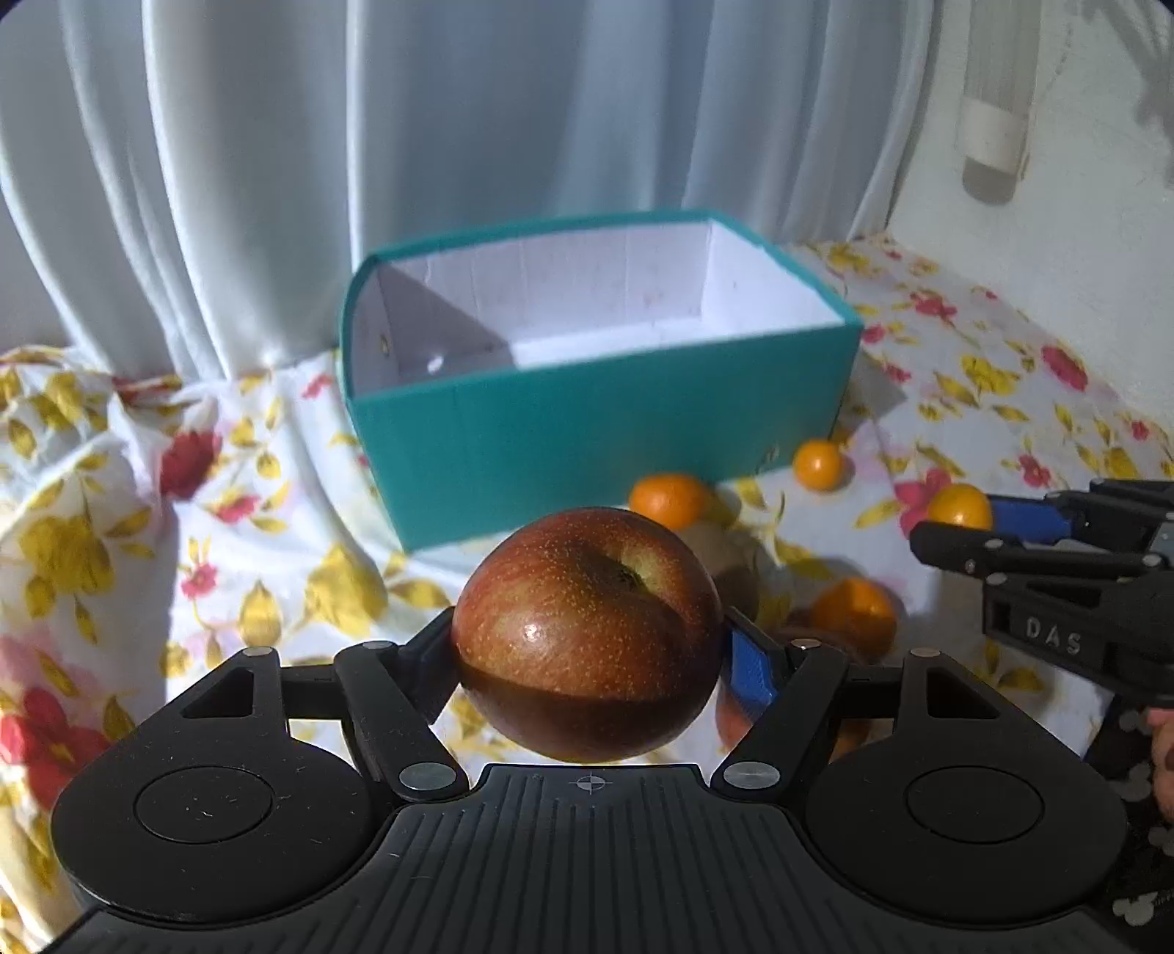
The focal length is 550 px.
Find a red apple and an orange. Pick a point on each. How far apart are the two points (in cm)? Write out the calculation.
Red apple: at (588, 632), depth ≈ 10.1 cm
Orange: at (855, 613), depth ≈ 23.3 cm
Difference in the image plane ≈ 13.1 cm
Depth difference = 23.3 - 10.1 = 13.2 cm
Distance = √(difference in the image plane² + depth difference²) = √(13.1² + 13.2²) = 18.6 cm
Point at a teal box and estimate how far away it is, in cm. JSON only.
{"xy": [602, 434], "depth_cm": 27.8}
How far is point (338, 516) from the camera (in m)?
0.324
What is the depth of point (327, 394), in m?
0.412
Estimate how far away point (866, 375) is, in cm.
42.8
